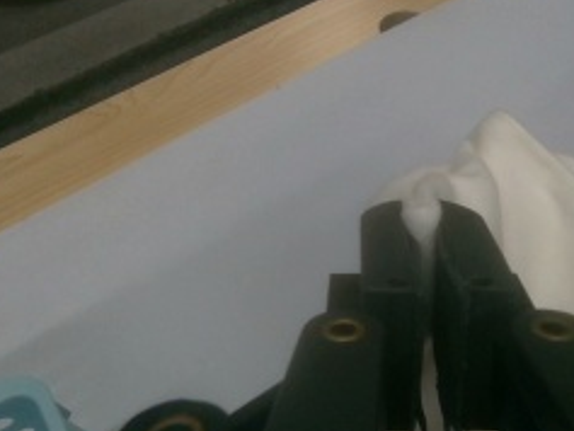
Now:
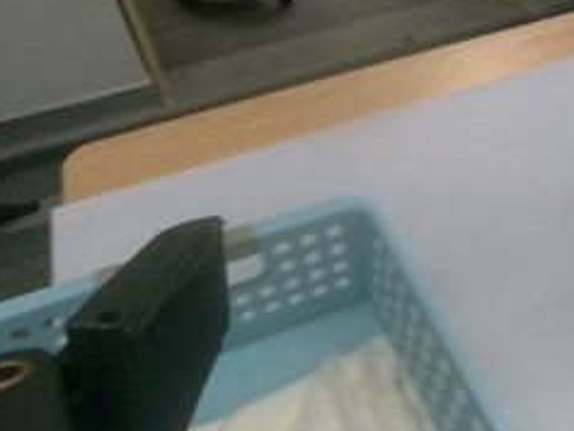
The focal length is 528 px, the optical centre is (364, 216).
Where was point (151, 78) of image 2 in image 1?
out of view
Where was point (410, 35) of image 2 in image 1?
out of view
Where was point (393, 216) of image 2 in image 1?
[143, 316]
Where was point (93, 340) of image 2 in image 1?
on the gripper
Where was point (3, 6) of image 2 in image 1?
out of view
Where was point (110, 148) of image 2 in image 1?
out of view
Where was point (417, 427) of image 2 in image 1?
out of view
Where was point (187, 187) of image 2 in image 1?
out of view
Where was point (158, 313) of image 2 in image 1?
on the gripper
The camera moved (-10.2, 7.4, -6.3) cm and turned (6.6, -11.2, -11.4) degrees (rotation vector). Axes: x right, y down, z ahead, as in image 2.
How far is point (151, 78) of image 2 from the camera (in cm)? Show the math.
Match in image 1: out of view, so can't triangulate
Estimated depth ≈ 141.5 cm
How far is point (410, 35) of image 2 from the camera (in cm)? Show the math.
Match in image 1: out of view, so can't triangulate
Estimated depth ≈ 163.3 cm
